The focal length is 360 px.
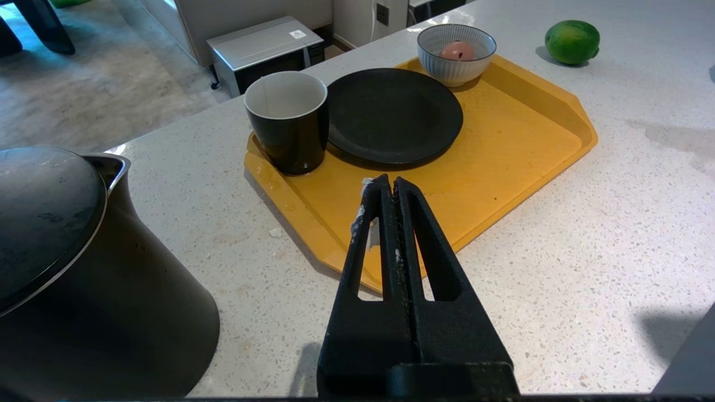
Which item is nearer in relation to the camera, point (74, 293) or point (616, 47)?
point (74, 293)

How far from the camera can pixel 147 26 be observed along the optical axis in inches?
96.14

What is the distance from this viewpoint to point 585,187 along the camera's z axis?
44.1cm

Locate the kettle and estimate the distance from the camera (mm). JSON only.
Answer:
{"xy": [84, 279], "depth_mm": 188}

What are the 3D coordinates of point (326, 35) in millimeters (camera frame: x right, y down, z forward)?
(-197, -1096, 2350)

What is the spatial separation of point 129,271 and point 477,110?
0.48 metres

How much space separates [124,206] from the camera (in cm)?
22.7

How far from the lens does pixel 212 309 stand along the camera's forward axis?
1.089 feet

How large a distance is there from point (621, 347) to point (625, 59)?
537mm

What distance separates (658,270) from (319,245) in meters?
0.35

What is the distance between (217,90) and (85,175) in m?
1.98

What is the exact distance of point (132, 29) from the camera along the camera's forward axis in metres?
2.42

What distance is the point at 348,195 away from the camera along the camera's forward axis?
432 millimetres

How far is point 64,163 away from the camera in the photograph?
8.41 inches

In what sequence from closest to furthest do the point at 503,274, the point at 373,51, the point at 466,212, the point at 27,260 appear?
1. the point at 27,260
2. the point at 503,274
3. the point at 466,212
4. the point at 373,51

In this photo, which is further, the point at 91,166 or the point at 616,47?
the point at 616,47

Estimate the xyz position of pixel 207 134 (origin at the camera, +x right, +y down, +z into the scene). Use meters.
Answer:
(-0.209, -0.098, 0.506)

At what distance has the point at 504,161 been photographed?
468 millimetres
